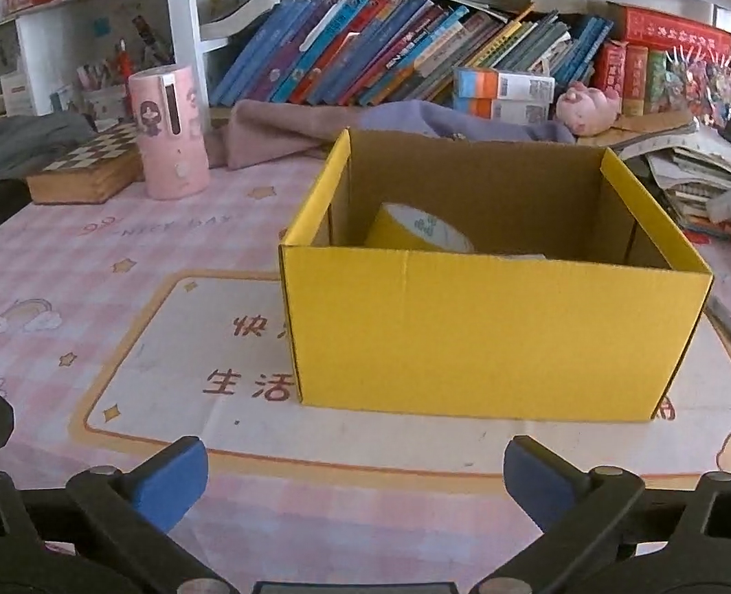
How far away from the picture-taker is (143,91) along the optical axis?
54.0 cm

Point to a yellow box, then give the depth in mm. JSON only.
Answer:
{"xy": [491, 337], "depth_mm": 284}

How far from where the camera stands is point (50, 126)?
72.6cm

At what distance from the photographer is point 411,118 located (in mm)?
689

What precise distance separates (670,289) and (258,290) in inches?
12.97

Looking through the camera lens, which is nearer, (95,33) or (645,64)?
(645,64)

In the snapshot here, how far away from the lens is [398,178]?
1.510 ft

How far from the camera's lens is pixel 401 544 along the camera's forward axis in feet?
0.83

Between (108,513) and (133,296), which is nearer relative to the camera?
(108,513)

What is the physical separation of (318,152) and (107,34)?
72.8 centimetres

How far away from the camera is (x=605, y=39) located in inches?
27.11

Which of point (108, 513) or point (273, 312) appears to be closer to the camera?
point (108, 513)

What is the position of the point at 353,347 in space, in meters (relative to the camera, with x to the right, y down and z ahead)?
(-0.007, 0.030, 0.301)

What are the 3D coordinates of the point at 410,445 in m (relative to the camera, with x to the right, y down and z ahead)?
(0.028, 0.091, 0.306)

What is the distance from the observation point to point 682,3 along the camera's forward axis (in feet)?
2.47

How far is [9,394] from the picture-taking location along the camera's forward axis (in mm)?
335

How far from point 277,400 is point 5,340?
281 mm

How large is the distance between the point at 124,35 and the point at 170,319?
92.6cm
